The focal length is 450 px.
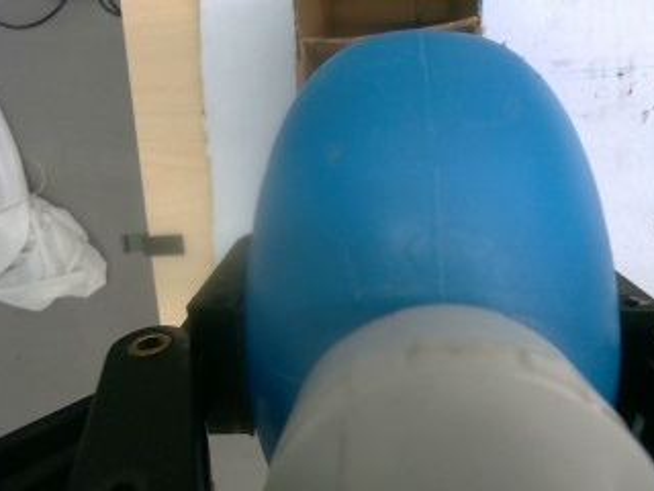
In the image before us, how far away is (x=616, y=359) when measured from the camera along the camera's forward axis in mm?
71

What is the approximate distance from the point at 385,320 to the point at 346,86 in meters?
0.04

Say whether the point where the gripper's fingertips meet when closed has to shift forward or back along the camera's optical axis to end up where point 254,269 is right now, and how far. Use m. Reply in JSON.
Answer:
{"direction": "back", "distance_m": 0.034}

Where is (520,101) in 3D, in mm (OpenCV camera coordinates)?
(34, -25, 75)

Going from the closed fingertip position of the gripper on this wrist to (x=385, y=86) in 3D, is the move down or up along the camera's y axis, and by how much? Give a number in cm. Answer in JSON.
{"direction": "up", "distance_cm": 3.5}

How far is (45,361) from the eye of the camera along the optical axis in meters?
1.36

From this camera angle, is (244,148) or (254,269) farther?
(244,148)

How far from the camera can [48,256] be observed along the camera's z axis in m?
1.24

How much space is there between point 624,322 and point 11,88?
4.860 ft

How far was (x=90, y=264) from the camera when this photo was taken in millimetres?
1255

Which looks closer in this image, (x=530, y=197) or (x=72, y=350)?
(x=530, y=197)

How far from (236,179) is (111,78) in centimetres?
91.8

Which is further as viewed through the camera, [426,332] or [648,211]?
[648,211]

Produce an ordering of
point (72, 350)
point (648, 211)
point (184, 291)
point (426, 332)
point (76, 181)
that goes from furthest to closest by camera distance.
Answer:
point (72, 350) → point (76, 181) → point (184, 291) → point (648, 211) → point (426, 332)

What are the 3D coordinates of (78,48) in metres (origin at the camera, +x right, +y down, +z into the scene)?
(-0.619, -0.495, 1.155)

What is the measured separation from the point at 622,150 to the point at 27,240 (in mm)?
1345

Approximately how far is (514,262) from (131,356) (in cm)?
6.1

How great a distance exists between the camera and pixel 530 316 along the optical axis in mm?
66

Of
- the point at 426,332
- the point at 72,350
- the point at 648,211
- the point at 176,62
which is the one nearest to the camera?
the point at 426,332

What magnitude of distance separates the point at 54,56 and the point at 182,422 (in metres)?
1.39

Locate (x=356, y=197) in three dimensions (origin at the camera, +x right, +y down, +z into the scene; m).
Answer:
(0.005, -0.008, 0.071)

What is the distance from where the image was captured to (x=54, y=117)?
1.20 metres

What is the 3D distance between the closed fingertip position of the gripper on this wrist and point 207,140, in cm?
37.3

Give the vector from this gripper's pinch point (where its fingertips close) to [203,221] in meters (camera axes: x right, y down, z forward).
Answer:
(-0.145, -0.032, 0.358)

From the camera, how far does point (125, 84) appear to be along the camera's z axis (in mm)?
1154

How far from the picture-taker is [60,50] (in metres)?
1.16

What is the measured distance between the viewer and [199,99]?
0.44 metres
